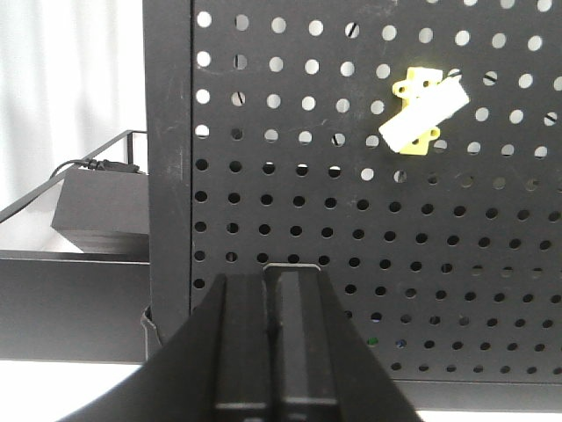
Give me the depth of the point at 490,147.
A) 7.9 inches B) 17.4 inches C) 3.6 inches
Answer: A) 7.9 inches
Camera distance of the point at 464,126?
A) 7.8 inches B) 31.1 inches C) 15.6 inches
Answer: A) 7.8 inches
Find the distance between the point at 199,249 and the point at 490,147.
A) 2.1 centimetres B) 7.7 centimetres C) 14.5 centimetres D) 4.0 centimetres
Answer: C) 14.5 centimetres
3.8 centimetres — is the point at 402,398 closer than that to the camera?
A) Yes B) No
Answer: B) No
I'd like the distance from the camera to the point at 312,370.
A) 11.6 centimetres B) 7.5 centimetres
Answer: B) 7.5 centimetres
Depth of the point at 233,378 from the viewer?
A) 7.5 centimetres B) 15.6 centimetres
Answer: A) 7.5 centimetres
